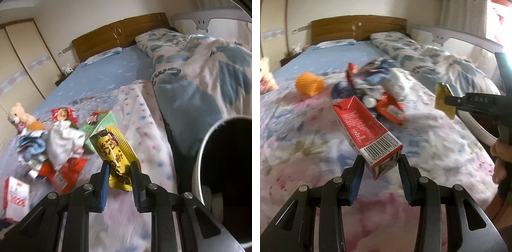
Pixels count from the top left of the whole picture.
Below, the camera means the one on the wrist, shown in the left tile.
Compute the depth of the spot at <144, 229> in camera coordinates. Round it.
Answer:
9 centimeters
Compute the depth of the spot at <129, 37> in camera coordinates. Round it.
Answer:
165 centimeters
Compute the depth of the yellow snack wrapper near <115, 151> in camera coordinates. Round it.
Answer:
11 centimeters
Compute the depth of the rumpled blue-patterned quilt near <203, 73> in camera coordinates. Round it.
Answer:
24 centimeters
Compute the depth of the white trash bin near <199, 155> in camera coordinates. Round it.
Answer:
12 centimeters
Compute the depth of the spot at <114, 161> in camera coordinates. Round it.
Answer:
11 centimeters
